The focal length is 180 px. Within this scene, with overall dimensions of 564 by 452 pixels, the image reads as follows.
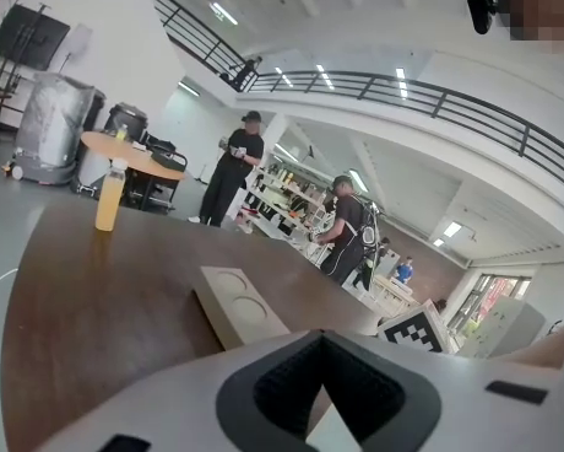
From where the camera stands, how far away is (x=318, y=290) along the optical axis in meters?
0.80

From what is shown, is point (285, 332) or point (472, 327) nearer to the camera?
point (285, 332)

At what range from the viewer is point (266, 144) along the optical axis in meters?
3.40

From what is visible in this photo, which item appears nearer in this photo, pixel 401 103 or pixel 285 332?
pixel 285 332

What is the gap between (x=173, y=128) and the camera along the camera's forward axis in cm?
473.6

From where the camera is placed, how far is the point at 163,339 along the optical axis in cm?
27.2

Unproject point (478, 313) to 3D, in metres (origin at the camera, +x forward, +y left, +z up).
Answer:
(2.826, -4.981, -2.268)

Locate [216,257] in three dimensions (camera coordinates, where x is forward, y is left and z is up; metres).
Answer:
(0.628, 0.226, -0.105)

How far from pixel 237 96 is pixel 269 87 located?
879 millimetres

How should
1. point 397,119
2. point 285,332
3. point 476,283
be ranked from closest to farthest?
point 285,332, point 397,119, point 476,283

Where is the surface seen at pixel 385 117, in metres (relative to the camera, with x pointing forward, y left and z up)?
(1.929, -1.249, 1.408)

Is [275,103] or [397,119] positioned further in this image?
[275,103]

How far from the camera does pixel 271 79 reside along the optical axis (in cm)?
417.3

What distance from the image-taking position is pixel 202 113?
5026 millimetres

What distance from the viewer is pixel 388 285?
12.056ft

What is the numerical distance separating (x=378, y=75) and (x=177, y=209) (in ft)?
12.46

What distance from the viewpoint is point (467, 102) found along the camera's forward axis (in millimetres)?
1513

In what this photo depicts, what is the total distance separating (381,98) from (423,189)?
2.00 m

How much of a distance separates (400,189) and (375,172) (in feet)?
2.46

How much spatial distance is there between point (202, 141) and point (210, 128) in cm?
46.7

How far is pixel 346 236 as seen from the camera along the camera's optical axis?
1.49m

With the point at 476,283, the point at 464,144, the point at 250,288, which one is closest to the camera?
the point at 250,288

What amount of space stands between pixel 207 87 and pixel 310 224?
4.38 m
